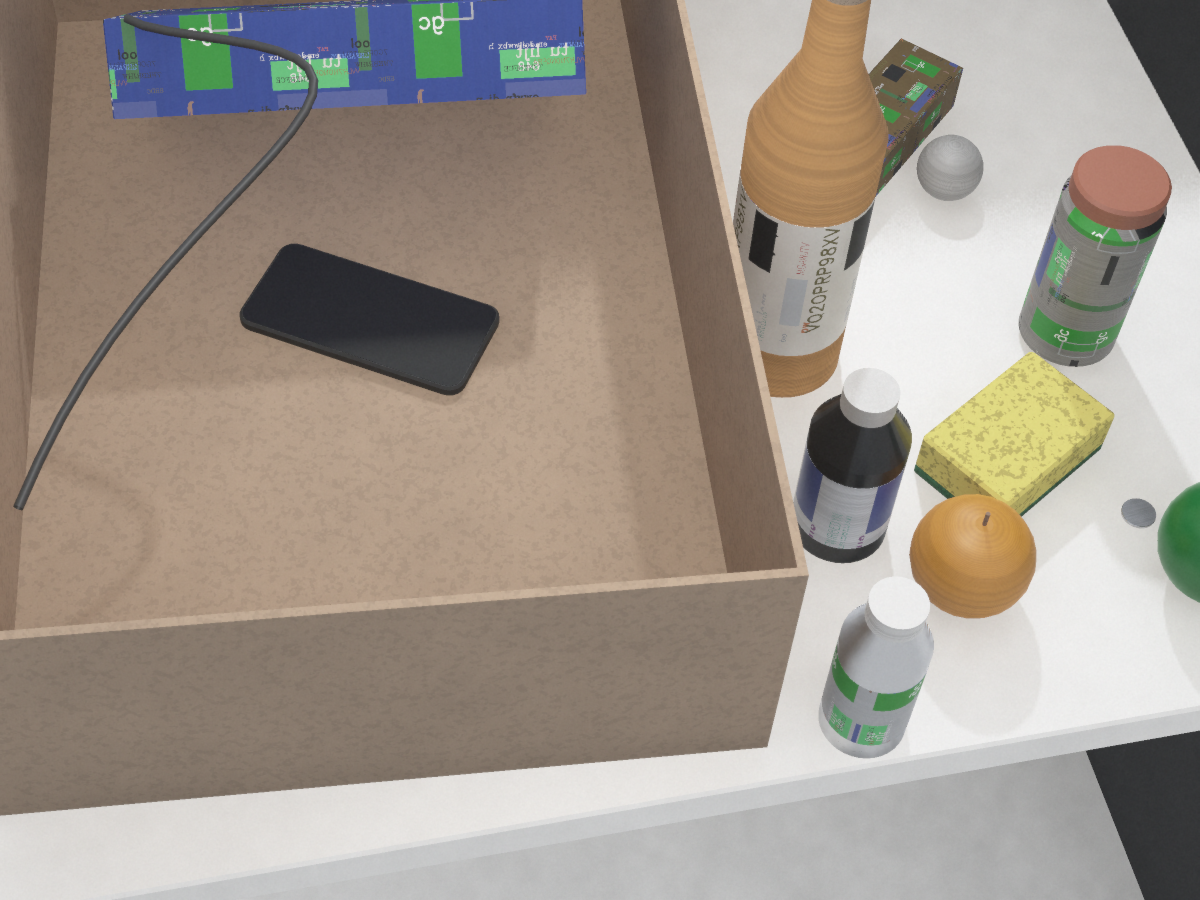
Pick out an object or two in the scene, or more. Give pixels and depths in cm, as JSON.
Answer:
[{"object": "bottle", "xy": [877, 670], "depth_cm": 93.4}, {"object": "coin", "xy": [1138, 513], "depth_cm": 110.1}]

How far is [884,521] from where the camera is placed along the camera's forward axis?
1056mm

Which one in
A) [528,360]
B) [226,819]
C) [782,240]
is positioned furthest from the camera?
[528,360]

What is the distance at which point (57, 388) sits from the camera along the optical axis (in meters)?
1.122

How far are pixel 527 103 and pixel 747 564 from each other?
42.6 centimetres

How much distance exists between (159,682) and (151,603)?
169mm

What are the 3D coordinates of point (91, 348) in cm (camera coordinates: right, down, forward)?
(-30.6, -6.1, 114.0)

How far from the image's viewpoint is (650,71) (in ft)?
4.010

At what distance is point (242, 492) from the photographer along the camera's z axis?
108.3 cm

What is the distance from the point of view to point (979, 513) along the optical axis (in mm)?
1023

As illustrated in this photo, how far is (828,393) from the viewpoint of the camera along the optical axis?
1147mm

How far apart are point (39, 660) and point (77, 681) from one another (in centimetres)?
2.5

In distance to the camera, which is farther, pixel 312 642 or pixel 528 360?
pixel 528 360

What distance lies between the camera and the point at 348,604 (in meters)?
0.848

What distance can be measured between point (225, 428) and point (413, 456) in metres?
0.112

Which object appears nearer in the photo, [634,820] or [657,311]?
[634,820]

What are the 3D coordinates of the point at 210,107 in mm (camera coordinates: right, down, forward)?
(-225, -198, 1097)

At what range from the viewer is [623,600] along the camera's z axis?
2.840 ft
